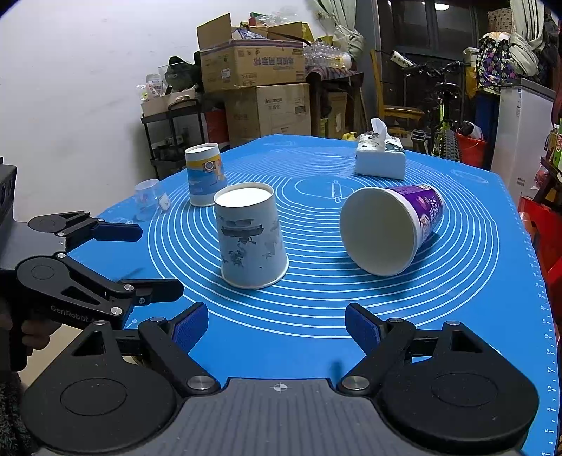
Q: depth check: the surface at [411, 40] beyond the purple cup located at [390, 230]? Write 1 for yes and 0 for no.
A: 1
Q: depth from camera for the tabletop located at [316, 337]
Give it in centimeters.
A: It's roughly 19 cm from the lens.
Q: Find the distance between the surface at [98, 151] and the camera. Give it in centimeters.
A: Its depth is about 108 cm.
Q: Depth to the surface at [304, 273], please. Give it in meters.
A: I'd say 0.25 m.
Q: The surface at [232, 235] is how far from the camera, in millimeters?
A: About 214 mm from the camera.
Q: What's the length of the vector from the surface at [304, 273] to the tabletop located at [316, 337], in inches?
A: Best guess: 3 in.
